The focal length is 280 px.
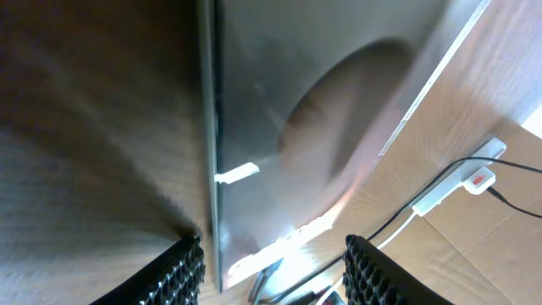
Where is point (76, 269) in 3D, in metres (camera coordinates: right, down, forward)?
(-0.052, 0.031, 0.071)

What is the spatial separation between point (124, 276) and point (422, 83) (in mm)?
115

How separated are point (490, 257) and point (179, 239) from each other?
3.421 feet

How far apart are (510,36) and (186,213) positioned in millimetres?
181

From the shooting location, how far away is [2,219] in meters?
0.049

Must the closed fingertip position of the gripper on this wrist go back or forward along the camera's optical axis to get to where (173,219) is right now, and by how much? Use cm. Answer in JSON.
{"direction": "back", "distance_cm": 1.7}

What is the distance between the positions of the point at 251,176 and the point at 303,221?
64 millimetres

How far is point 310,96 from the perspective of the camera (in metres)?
0.063

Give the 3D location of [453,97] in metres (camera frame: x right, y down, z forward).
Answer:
(0.106, -0.033, 0.161)

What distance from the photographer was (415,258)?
3.019 feet

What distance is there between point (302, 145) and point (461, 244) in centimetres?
102.5

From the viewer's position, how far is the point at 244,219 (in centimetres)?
9.3

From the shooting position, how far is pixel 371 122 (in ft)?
0.294

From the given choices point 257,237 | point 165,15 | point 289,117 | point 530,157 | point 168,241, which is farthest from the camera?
point 530,157

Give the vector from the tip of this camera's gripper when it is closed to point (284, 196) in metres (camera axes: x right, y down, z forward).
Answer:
(0.005, -0.019, 0.001)

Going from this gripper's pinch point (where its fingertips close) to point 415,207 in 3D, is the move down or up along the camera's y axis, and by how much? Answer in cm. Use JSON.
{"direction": "down", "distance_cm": 8.1}

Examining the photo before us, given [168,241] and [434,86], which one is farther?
[434,86]

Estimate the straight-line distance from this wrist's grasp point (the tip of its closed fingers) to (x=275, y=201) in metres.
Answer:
0.017

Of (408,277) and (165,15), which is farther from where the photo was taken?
(408,277)

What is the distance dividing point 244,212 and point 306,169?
25 mm

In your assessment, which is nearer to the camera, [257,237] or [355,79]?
[355,79]

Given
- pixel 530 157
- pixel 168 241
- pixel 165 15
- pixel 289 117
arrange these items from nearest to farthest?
pixel 165 15 < pixel 289 117 < pixel 168 241 < pixel 530 157

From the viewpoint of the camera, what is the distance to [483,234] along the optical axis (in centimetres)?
84.2

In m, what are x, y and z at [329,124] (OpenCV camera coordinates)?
(0.016, -0.008, 0.077)

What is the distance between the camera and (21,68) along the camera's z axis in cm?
3.5

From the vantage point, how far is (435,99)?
0.145m

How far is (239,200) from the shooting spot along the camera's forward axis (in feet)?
0.268
